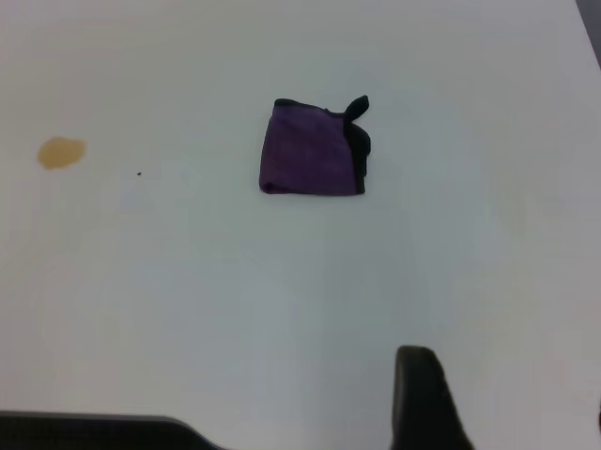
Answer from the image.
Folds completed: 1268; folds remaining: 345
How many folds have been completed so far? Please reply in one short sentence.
1268 folds have been completed.
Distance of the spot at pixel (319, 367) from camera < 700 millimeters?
Yes.
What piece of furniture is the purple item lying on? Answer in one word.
Table
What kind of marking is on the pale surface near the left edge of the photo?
A tan, roundish spot
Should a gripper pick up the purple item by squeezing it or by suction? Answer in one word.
Squeezing
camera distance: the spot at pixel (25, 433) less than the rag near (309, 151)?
Yes.
